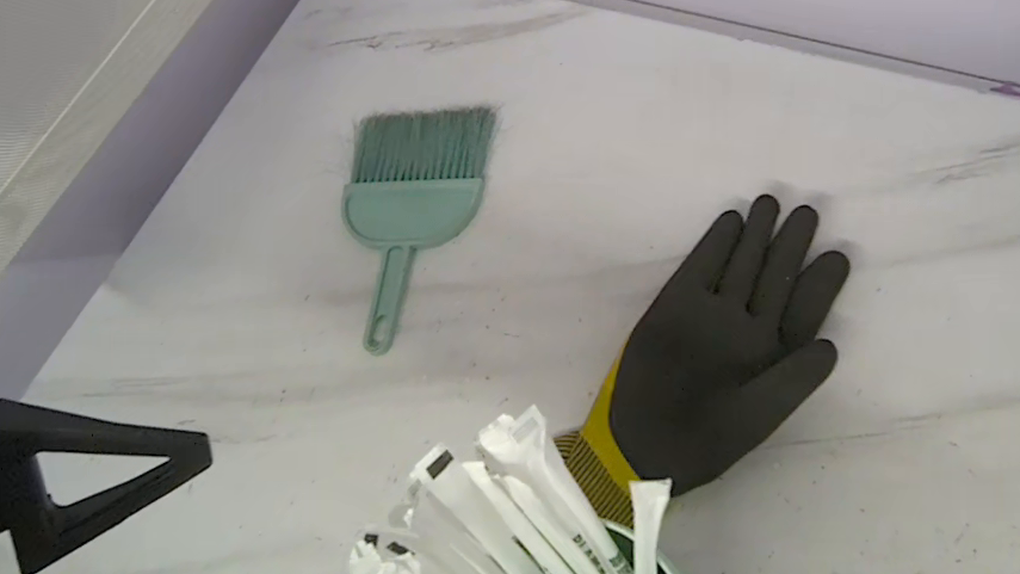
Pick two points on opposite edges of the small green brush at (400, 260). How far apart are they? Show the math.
Real span ≈ 18.7 cm
Edge pixels: (383, 353), (428, 112)
Span in the image = √((428 − 383)² + (353 − 112)²) = 245 px
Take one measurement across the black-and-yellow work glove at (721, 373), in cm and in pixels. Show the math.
Real span ≈ 10.5 cm
Edge pixels: (645, 313), (782, 422)
Span in the image = √((782 − 645)² + (422 − 313)²) = 175 px
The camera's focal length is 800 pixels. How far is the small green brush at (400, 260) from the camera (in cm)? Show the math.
Distance from the camera = focal length × real span ÷ span in the image = 800 × 18.7 ÷ 245 = 61.1 cm
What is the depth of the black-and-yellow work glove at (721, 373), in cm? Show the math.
Distance from the camera = focal length × real span ÷ span in the image = 800 × 10.5 ÷ 175 = 48.0 cm
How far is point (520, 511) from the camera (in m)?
0.308
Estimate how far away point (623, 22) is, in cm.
66.1
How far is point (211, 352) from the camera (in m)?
0.622
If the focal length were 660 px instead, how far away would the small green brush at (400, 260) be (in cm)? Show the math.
Distance from the camera = focal length × real span ÷ span in the image = 660 × 18.7 ÷ 245 = 50.4 cm
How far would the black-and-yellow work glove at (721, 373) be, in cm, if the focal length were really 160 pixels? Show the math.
Distance from the camera = focal length × real span ÷ span in the image = 160 × 10.5 ÷ 175 = 9.6 cm
